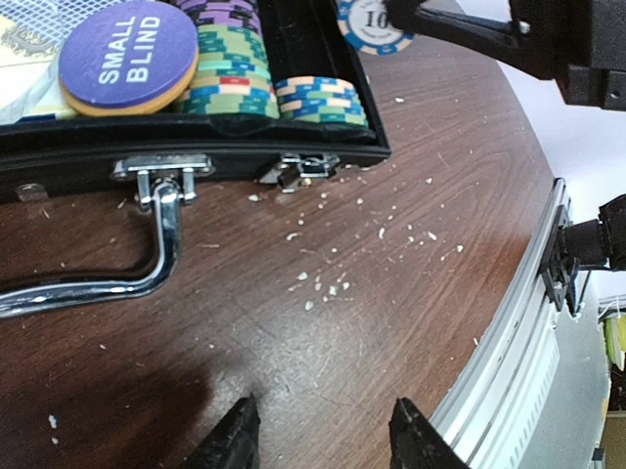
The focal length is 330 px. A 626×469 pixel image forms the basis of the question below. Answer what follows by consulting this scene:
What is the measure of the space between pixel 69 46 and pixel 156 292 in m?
0.092

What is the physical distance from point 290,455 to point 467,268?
174 mm

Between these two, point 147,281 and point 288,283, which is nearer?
point 147,281

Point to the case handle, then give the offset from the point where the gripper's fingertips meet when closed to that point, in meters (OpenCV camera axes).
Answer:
(161,244), offset (-0.053, -0.053, 0.006)

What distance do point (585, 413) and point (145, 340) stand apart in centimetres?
62.5

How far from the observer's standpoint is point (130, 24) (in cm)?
7.9

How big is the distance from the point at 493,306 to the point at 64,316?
0.272 m

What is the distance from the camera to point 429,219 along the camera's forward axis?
0.209 meters

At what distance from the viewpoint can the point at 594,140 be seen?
1.360 ft

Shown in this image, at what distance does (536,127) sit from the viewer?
18.35 inches

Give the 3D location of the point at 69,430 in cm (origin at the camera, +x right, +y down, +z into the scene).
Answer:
(-8.7, 6.4, 7.8)

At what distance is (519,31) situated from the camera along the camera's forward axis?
99 mm

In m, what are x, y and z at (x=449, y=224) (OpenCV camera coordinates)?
(0.090, -0.014, 0.221)

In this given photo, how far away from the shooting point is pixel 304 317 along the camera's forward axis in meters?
0.141

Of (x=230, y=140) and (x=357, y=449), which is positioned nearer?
(x=230, y=140)

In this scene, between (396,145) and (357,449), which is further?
(396,145)

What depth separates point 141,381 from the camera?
0.321ft

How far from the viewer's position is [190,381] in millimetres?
108
